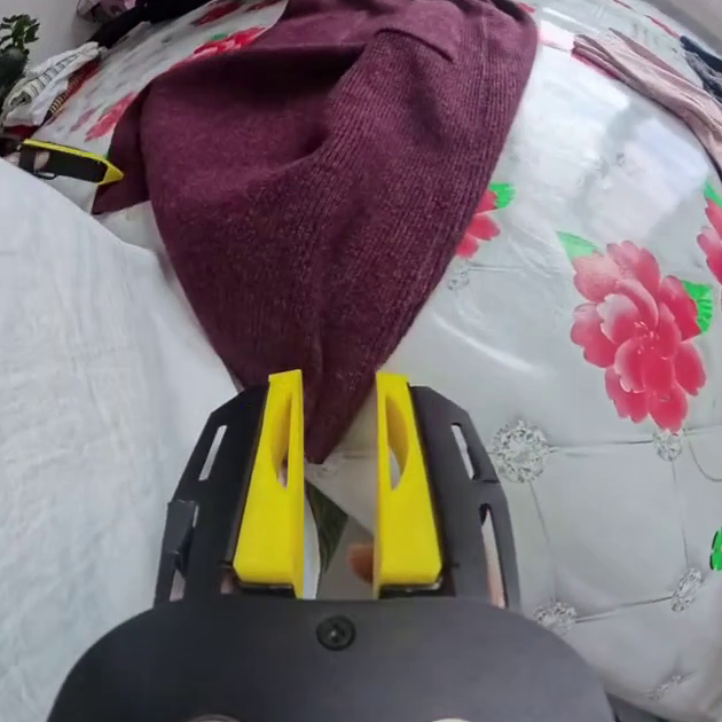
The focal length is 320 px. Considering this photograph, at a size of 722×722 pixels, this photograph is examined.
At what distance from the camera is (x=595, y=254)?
18.5 cm

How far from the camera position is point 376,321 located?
0.18 meters

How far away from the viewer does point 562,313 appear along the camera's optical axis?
0.18 m

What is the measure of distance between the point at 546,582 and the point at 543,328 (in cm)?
14.6

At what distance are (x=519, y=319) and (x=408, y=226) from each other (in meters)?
0.09

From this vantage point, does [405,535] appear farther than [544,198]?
No

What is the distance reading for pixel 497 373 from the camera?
0.17 m

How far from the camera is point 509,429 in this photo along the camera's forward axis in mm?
162

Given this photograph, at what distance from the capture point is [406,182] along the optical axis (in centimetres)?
19.5

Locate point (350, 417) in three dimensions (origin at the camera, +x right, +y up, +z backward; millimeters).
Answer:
(-6, -32, -178)

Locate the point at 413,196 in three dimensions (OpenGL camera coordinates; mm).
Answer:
(36, 106, -194)

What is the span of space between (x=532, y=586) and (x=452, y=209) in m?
0.23

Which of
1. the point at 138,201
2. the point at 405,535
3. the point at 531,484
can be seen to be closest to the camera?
the point at 405,535

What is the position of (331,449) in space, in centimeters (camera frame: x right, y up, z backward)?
(-1.6, -5.1, -17.9)

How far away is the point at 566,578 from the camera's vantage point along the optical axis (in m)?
0.14

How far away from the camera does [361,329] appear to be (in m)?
0.18

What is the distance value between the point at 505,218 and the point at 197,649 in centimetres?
25.0

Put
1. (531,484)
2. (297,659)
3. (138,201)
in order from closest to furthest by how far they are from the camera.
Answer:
(297,659) → (531,484) → (138,201)

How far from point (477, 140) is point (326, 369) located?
20.2 centimetres

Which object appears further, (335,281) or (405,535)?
(335,281)

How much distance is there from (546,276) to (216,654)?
0.749 feet

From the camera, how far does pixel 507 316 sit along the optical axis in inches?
7.11
